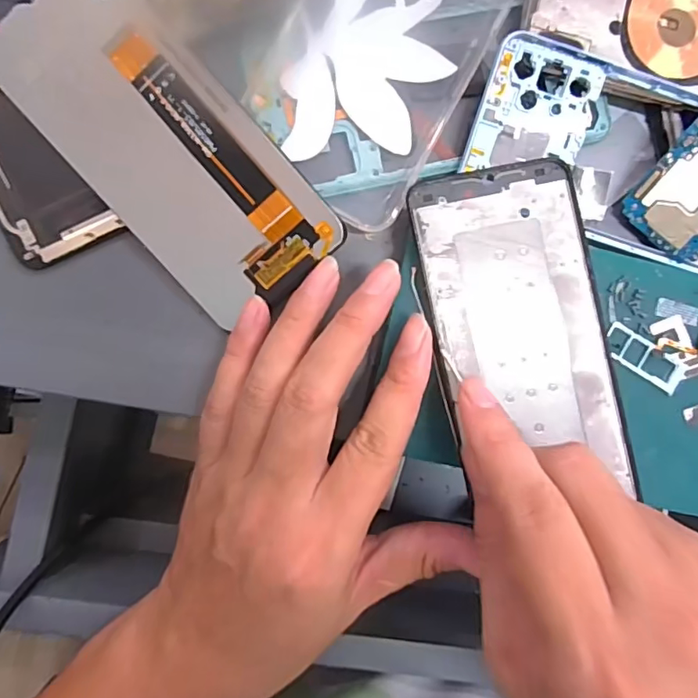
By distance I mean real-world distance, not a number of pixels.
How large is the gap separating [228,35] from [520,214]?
5.93 inches

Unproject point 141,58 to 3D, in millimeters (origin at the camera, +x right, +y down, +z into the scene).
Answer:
(-84, -119, 210)

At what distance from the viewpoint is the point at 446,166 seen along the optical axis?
0.765ft

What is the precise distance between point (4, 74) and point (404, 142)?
169 millimetres

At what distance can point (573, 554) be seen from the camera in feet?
0.55

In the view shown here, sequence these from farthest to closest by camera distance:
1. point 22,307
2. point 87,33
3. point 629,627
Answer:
point 22,307
point 87,33
point 629,627

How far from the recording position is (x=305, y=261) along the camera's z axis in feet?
0.74

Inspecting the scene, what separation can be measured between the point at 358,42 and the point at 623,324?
17.2 cm

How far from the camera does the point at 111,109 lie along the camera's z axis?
0.21 m

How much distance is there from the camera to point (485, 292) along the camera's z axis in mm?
223

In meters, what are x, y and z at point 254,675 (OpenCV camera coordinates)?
(-0.035, 0.125, 0.230)

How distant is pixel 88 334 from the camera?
0.787 feet

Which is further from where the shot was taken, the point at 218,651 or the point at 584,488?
the point at 218,651

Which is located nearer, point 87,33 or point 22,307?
point 87,33

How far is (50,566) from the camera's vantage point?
301 millimetres

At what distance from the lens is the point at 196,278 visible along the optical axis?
9.14 inches

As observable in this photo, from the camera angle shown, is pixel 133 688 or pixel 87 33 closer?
pixel 87 33

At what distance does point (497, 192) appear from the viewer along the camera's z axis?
220mm

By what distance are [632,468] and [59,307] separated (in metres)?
0.26

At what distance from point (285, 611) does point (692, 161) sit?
25.5cm

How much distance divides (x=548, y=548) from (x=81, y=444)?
9.99 inches

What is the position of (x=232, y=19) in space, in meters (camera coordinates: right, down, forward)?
(-0.052, -0.146, 0.224)

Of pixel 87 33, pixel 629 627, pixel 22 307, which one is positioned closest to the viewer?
pixel 629 627
